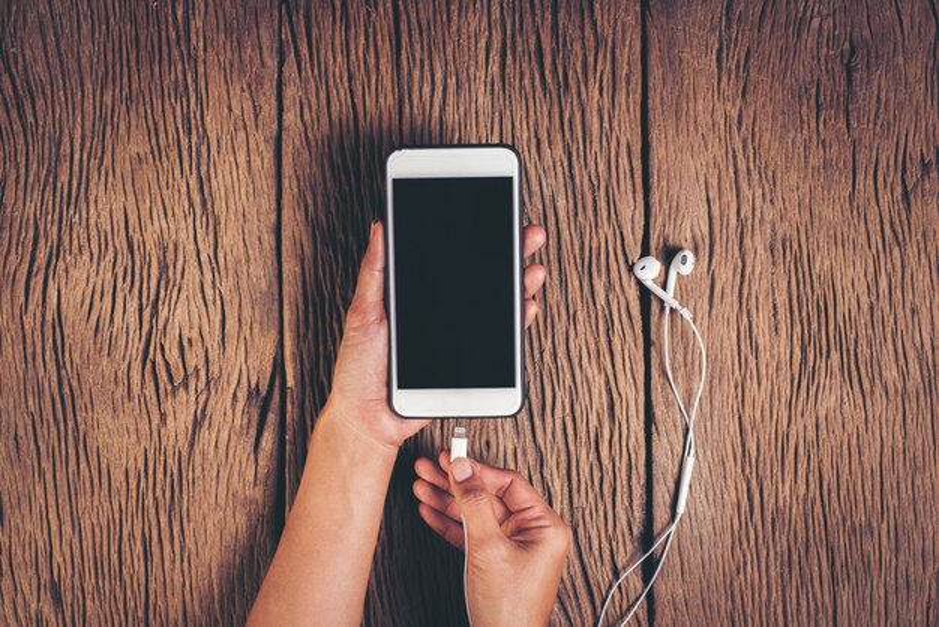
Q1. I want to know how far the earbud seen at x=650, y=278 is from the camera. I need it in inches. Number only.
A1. 21.8

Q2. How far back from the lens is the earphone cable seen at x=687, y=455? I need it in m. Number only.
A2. 0.558

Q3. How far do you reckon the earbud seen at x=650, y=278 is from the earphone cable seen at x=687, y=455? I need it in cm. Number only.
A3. 10.0

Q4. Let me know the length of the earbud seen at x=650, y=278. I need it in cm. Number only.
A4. 4.2

